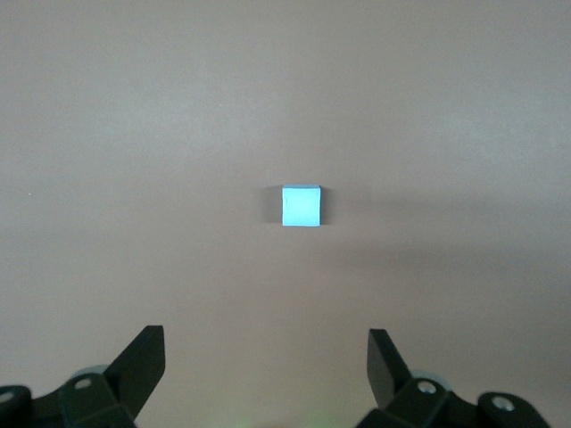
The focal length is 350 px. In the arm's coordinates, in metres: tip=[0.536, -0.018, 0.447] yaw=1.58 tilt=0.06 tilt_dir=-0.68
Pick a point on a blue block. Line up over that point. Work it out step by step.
Blue block: at (302, 198)
Where the gripper would land: (291, 223)
Error right in the picture ≈ 0.016 m
Error up in the picture ≈ 0.039 m
Picture right, in the arm's axes = (cos(yaw), sin(yaw)) = (cos(1.58), sin(1.58)) = (-0.009, 1.000)
Picture up, in the arm's axes = (-sin(yaw), cos(yaw)) = (-1.000, -0.009)
Move = error right · picture right + error up · picture up = 0.016 · (-0.009, 1.000) + 0.039 · (-1.000, -0.009) = (-0.039, 0.016) m
Target = tip + move = (0.536, -0.018) + (-0.039, 0.016) = (0.497, -0.002) m
Length of the move = √((-0.039)² + 0.016²) = 0.042 m
Lined up before the move (within 0.02 m)? 0.042 ≥ 0.02, so no
